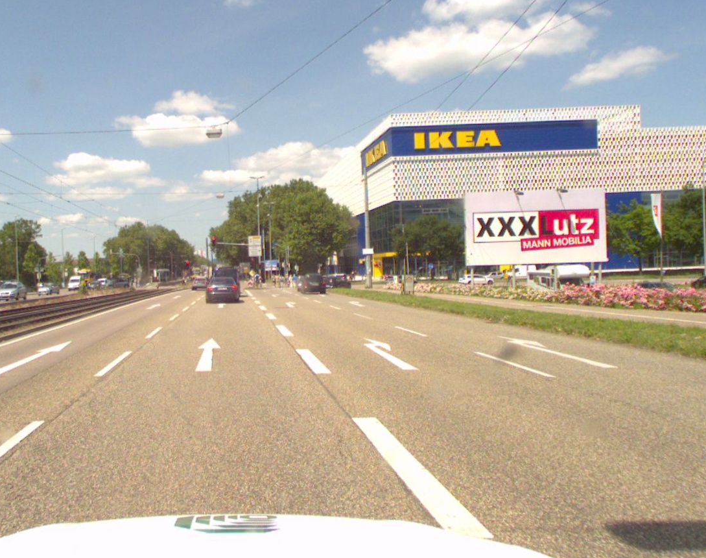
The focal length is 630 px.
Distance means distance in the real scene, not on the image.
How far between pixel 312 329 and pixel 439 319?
5593mm

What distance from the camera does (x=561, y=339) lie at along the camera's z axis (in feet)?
49.8

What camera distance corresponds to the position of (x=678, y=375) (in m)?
10.2

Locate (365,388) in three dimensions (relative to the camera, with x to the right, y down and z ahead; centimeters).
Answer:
(8, 141, 839)

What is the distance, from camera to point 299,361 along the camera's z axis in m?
10.9

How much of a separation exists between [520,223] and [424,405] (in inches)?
1307

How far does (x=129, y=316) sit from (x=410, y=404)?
18.0 metres

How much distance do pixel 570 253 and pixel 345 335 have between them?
2723 cm

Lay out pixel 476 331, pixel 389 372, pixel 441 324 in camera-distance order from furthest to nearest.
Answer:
pixel 441 324 → pixel 476 331 → pixel 389 372

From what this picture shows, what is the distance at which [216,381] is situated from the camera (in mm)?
8797

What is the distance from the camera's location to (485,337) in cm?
1534

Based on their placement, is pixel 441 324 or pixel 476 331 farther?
pixel 441 324

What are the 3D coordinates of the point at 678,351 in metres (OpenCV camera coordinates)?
(5.60, 1.28, 12.87)

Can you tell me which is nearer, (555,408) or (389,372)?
(555,408)

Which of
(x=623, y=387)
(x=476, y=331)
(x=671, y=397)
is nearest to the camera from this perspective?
(x=671, y=397)

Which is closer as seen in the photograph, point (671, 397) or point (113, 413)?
point (113, 413)

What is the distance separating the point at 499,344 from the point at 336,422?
8111mm

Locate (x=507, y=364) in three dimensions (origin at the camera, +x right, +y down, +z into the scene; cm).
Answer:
(234, 137, 1098)

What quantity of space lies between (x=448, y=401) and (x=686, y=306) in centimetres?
1914

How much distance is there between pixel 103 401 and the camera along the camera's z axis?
23.6 ft

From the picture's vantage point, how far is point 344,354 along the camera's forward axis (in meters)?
11.7

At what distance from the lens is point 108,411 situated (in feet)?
22.2

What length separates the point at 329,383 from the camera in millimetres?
8646
